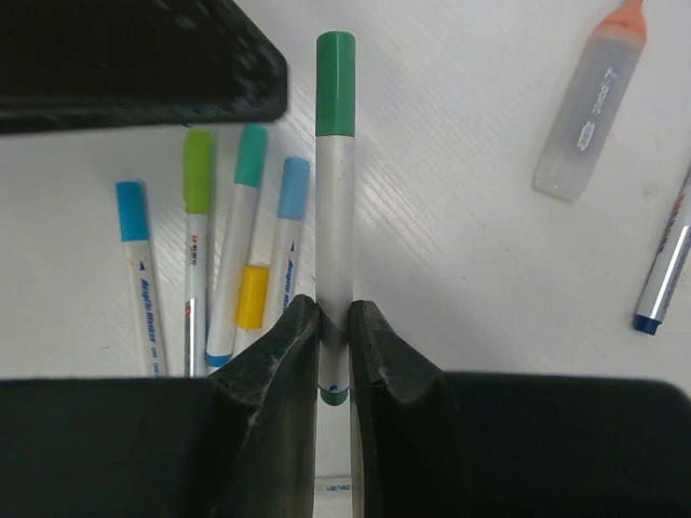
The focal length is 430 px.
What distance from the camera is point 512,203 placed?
0.683ft

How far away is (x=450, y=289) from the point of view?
0.21 meters

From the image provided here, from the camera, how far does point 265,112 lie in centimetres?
8.5

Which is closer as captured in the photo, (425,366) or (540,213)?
(425,366)

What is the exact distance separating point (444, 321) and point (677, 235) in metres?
0.12

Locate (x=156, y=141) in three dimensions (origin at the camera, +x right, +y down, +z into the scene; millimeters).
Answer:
(-96, -59, 217)

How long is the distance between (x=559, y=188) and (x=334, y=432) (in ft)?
0.54

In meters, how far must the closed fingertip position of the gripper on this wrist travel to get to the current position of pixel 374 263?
0.07

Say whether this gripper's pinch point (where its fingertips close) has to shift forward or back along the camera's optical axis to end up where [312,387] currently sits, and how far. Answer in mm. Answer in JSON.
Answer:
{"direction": "back", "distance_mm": 45}

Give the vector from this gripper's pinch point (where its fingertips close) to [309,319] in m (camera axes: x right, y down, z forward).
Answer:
(-0.007, -0.001, -0.033)

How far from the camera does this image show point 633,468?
1.16 inches

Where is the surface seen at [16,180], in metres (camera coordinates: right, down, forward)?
(-0.173, -0.040, 0.222)

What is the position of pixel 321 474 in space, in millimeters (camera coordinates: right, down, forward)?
(-11, 114, 219)

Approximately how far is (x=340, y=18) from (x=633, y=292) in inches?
7.81

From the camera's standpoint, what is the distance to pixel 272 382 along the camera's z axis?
2.91 inches

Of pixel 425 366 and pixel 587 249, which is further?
pixel 587 249

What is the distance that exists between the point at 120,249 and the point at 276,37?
136mm

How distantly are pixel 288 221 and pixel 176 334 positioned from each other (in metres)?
0.08

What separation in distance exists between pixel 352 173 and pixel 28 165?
0.19 m

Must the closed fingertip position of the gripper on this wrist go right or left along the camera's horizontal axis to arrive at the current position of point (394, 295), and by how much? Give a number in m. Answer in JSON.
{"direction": "right", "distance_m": 0.029}

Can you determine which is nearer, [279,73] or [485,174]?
[279,73]

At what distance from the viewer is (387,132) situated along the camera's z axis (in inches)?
8.28

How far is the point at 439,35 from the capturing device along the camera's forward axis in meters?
0.21

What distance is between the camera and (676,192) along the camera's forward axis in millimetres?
204

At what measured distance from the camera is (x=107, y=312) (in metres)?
0.22
